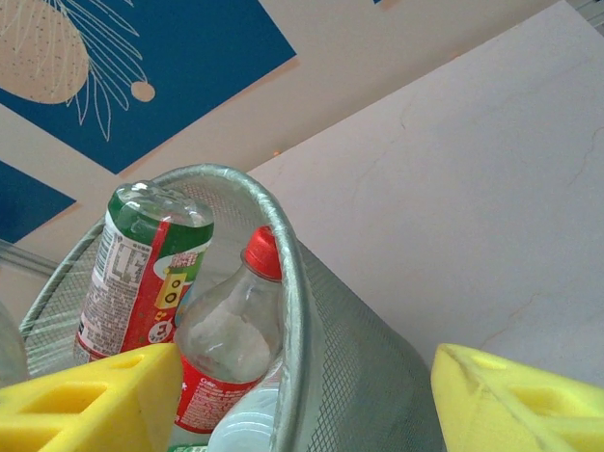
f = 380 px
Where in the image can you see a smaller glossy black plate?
I can't tell, because I don't see any smaller glossy black plate.
At which pixel can you see a green-and-red-labelled bottle, and how far away, in centimetres?
[140, 271], 21 cm
